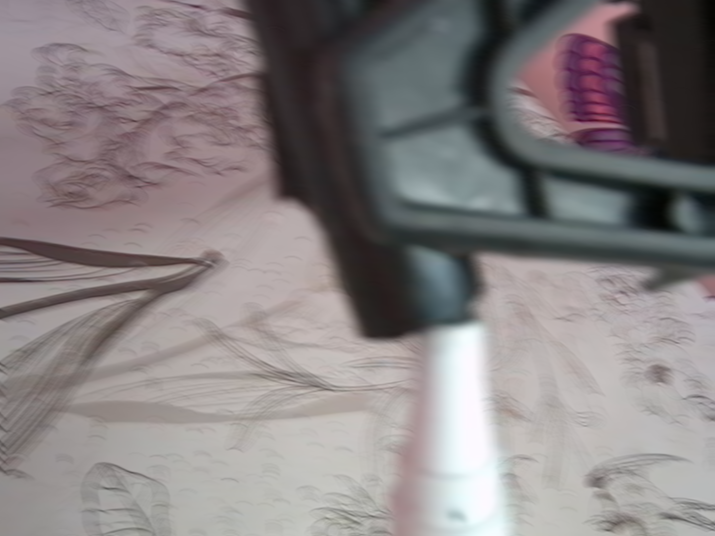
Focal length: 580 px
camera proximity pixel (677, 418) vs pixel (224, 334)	pixel (224, 334)
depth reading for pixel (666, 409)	44.1 centimeters
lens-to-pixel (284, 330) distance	35.0 centimeters
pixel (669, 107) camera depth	8.5 centimeters
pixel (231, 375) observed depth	32.1 centimeters
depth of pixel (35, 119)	37.4 centimeters
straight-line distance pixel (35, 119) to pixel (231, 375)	18.6 centimeters
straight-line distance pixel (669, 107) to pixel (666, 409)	43.2 centimeters
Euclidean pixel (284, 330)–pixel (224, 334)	3.4 centimeters
